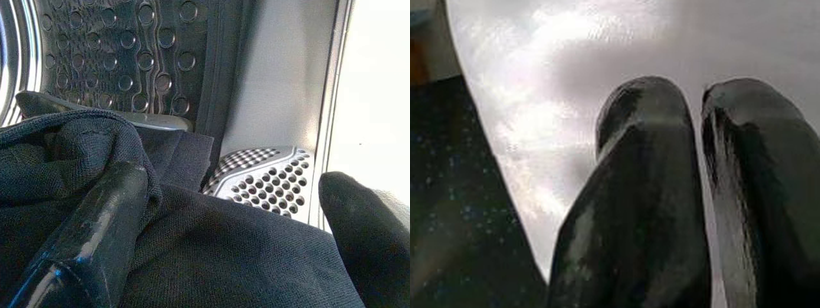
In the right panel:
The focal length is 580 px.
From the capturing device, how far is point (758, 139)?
72mm

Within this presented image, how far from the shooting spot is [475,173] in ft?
2.10

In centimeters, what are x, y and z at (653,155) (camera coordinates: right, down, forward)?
(0.5, 0.0, 7.1)

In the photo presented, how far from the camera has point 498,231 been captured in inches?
25.42

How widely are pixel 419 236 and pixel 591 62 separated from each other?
497mm

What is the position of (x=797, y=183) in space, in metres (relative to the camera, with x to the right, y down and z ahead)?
(0.021, 0.003, 0.066)

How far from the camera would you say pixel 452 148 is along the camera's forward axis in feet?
2.08

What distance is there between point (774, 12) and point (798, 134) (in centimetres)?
5.2

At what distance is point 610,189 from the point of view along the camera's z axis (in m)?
0.07

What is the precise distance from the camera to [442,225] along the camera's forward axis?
2.068 feet

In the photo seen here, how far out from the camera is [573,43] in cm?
19.4

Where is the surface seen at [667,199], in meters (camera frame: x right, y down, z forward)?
(0.006, 0.005, 0.066)

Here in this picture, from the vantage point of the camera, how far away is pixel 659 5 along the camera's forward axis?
0.492ft

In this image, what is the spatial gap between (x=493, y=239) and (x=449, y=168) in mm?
93

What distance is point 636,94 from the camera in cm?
8.4
